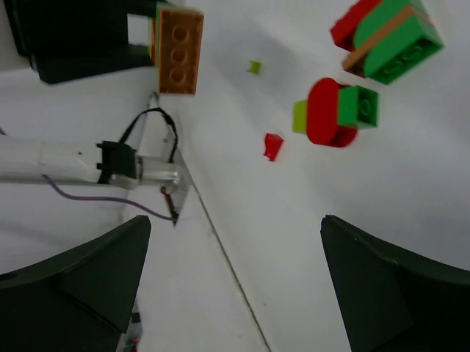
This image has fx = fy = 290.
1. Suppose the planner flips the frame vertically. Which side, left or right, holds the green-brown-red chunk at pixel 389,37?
right
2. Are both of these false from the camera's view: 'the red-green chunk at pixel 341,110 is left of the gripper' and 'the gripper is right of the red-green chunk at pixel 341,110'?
yes
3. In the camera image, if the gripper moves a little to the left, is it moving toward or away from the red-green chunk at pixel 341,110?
away from
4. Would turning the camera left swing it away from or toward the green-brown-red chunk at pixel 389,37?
away from
